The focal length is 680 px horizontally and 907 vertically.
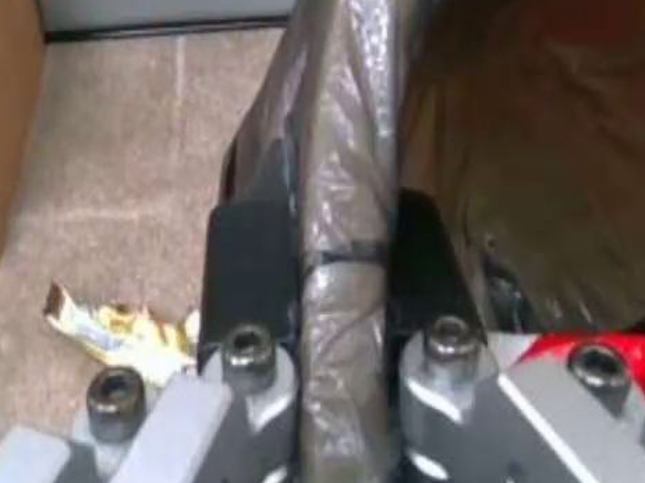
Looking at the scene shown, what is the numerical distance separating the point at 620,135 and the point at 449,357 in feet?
0.52

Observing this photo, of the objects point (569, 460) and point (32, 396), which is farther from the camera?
point (32, 396)

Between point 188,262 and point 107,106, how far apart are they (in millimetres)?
251

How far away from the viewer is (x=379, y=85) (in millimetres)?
109

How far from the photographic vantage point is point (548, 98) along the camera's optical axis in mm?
227

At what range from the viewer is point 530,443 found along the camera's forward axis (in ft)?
0.29

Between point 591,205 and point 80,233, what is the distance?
0.68 meters

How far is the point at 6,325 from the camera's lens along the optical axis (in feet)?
2.42

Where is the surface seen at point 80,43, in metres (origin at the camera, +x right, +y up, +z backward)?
(-0.366, 0.223, -0.983)

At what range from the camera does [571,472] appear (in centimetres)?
8.1

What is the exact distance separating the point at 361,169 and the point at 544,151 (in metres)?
0.14

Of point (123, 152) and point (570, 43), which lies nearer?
point (570, 43)

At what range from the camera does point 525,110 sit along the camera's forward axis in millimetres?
226

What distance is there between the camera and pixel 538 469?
0.09 metres

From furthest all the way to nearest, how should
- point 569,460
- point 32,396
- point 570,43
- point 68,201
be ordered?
point 68,201 > point 32,396 > point 570,43 > point 569,460

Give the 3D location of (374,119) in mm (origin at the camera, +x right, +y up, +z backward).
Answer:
(8, 15, -109)

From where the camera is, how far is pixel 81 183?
84.1 centimetres

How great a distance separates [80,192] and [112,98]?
0.14m

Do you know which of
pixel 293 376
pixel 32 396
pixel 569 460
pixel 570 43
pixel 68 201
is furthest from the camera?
pixel 68 201

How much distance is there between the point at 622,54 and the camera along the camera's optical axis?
0.22m

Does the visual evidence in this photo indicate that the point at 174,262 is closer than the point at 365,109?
No

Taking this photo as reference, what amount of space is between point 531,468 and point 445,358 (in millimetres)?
19

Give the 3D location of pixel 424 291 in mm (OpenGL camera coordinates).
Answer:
(16, -6, -117)
